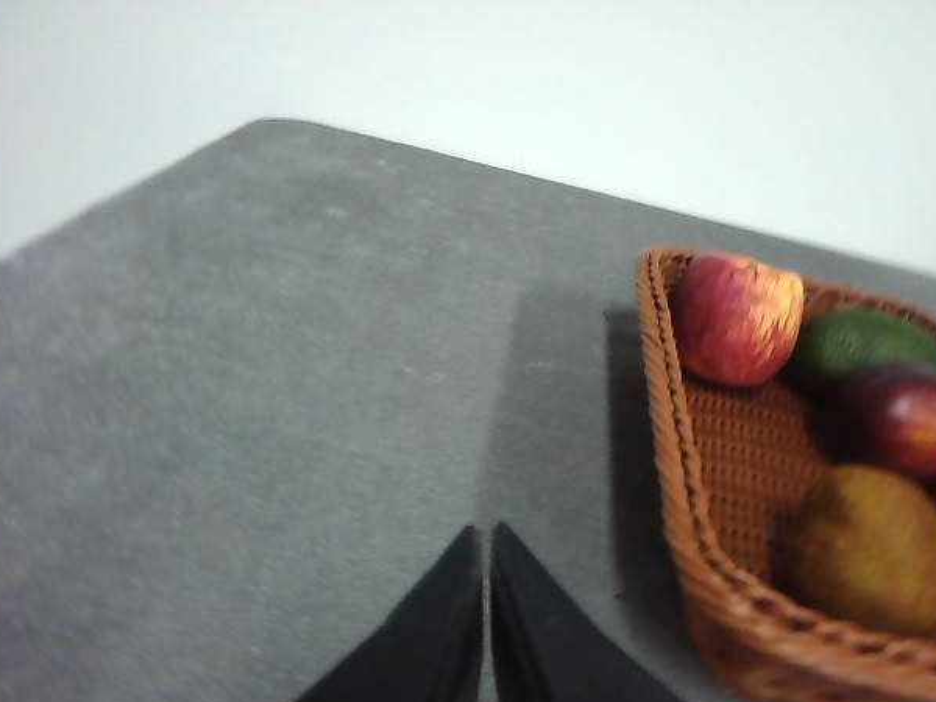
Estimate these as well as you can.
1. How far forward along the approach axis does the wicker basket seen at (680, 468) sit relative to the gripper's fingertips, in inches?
approx. 4.7 inches
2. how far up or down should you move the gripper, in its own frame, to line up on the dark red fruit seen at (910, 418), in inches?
down by 2.5 inches
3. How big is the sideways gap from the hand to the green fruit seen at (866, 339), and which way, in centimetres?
right by 20.5 centimetres
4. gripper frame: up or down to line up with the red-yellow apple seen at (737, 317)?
down
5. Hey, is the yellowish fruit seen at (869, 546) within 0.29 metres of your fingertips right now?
yes
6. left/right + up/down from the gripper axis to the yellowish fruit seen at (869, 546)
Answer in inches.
right by 5.2 inches / down by 2.9 inches
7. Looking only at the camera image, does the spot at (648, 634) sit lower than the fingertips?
yes
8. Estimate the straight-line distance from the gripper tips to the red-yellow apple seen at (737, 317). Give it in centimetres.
approx. 28.7 centimetres
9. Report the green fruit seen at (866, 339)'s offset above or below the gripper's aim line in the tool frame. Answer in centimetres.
down by 4.6 centimetres
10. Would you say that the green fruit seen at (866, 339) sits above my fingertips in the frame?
yes
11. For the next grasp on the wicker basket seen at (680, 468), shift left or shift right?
right
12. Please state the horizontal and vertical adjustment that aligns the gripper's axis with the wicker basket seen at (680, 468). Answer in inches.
right by 2.7 inches / down by 1.9 inches
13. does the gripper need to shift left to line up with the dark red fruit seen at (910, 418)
no
